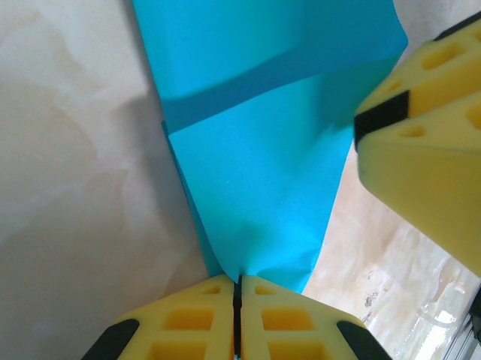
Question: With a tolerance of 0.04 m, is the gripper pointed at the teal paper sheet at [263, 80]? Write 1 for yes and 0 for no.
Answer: 0

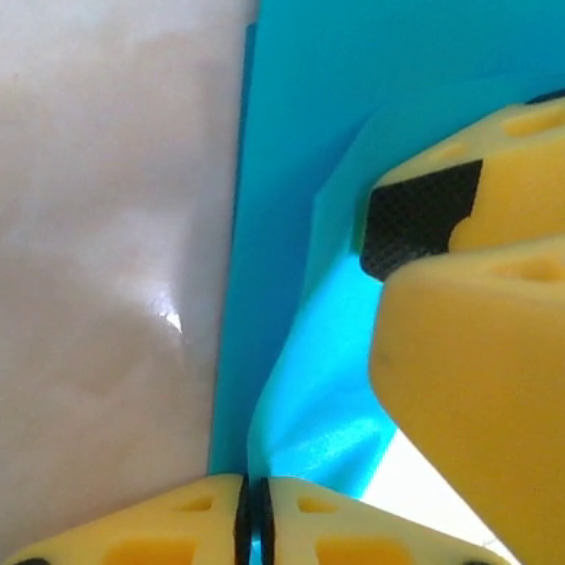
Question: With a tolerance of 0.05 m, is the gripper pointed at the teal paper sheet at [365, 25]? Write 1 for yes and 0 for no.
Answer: 0

